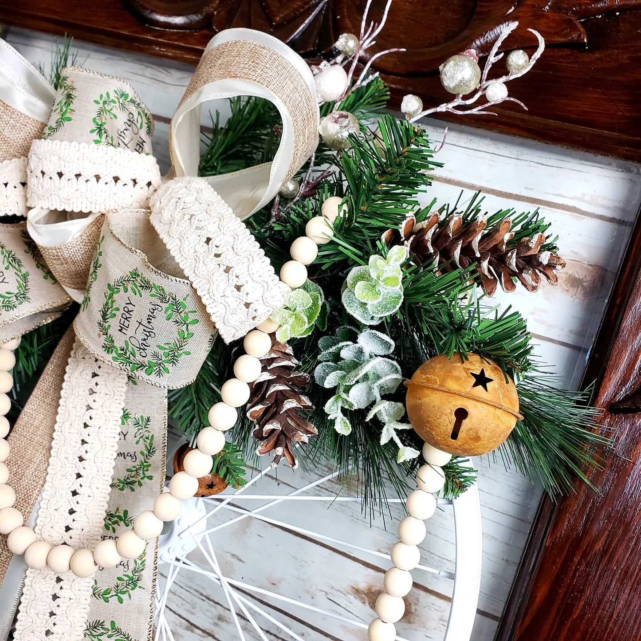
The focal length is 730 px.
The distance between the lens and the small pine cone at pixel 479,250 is 16 inches.
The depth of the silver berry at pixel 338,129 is 17 inches.
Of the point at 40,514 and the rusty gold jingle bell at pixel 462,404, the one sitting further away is the point at 40,514.
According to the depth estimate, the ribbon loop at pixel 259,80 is 16 inches from the camera.
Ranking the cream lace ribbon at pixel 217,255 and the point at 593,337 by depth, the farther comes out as the point at 593,337.
